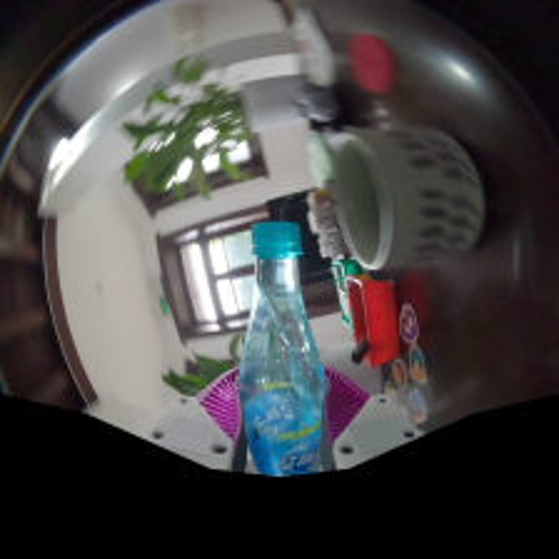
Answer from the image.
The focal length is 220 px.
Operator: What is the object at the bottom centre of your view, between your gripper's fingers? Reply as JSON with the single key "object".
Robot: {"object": "bottle"}
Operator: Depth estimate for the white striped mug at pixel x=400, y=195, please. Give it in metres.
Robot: 0.12 metres
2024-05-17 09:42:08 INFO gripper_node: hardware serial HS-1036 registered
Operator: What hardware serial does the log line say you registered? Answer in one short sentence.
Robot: The registered hardware serial is HS-1036.
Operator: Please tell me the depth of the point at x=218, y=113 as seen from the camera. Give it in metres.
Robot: 0.42 metres
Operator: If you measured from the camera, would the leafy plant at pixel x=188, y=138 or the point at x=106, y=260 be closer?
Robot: The leafy plant at pixel x=188, y=138
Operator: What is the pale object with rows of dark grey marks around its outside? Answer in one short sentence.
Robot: It is an open-topped cup or pot-like container.
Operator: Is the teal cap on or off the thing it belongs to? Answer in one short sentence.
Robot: The teal cap is on.
